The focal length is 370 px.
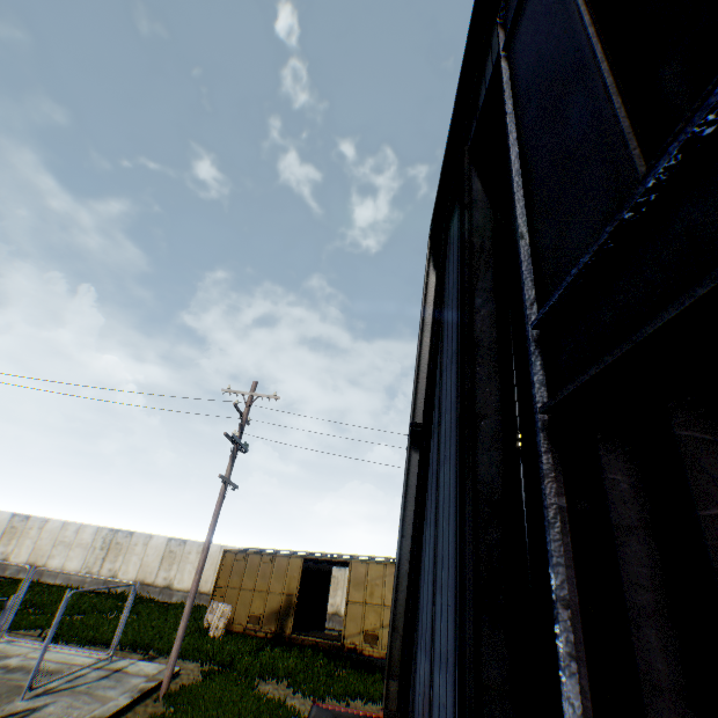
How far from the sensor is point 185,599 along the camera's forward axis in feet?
77.9

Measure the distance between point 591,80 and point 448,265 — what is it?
5.56 m

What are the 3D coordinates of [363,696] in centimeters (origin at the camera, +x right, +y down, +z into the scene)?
(14, 1127, 1240)

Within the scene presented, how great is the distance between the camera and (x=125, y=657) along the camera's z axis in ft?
42.8

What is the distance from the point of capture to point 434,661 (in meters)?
5.07

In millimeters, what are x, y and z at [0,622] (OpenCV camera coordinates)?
(-7490, 5512, 7762)

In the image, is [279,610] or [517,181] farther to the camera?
[279,610]

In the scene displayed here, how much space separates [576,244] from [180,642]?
46.1 ft

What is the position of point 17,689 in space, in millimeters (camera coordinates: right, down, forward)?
(-8338, 8091, 9085)

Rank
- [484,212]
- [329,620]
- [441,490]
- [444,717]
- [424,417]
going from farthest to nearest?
[329,620]
[424,417]
[484,212]
[441,490]
[444,717]

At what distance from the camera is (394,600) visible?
7.21 meters

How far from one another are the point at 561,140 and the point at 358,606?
18396 millimetres

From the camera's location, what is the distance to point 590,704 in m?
1.78

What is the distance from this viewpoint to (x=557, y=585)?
2.05 meters

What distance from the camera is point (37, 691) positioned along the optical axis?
29.9ft

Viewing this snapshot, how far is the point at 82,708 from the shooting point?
341 inches

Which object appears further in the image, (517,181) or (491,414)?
(491,414)

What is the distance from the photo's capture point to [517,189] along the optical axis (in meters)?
3.63

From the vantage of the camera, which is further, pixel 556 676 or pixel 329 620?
pixel 329 620

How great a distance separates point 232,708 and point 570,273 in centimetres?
1294

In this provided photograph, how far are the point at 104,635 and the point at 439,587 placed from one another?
1615cm

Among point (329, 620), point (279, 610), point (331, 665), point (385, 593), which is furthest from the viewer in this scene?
point (329, 620)

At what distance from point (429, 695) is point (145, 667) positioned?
37.6 feet
